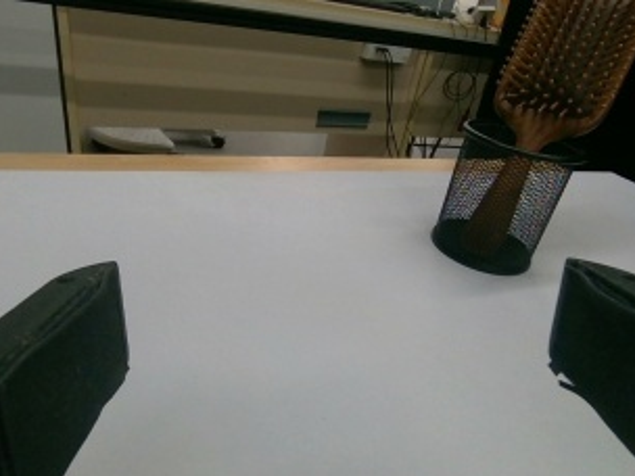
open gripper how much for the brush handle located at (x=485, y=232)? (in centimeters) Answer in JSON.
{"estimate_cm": 2.5}
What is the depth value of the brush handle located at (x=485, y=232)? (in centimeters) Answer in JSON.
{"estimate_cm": 34.5}
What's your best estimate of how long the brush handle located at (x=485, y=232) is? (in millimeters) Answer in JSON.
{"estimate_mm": 79}
